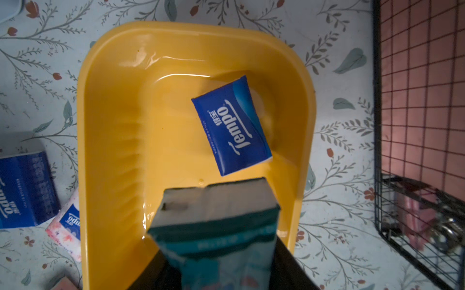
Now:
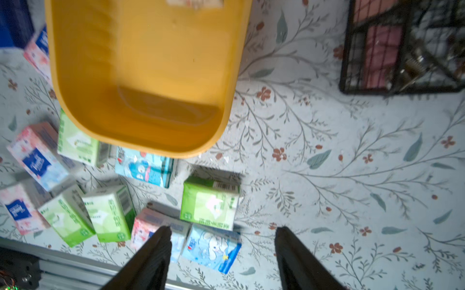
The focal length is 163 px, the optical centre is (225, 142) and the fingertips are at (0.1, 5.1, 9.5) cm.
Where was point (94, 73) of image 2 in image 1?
[123, 248]
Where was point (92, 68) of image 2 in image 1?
[121, 245]
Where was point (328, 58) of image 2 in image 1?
[359, 200]
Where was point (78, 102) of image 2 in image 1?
out of view
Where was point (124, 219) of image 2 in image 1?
out of view
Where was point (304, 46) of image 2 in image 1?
[334, 190]
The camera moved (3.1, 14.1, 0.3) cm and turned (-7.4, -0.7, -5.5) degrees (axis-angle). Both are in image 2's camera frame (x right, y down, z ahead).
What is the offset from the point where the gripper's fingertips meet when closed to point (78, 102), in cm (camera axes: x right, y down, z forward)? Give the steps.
In image 1: out of view, so can't triangulate
Depth ≈ 16.3 cm
Right of the camera ≈ -14.7 cm
Down from the camera ≈ -3.7 cm
Offset = (right, down, depth) - fingertips = (-14.7, -3.7, 16.3) - (0.1, 5.1, 9.5) = (-14.8, -8.8, 6.8) cm
Between the fingers? no
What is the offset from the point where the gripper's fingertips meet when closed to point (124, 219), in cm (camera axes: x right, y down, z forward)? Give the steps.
In image 1: out of view, so can't triangulate
Depth ≈ 23.5 cm
Right of the camera ≈ -14.5 cm
Down from the camera ≈ 10.4 cm
Offset = (right, down, depth) - fingertips = (-14.5, 10.4, 23.5) - (0.1, 5.1, 9.5) = (-14.6, 5.3, 14.0) cm
Between the fingers? no
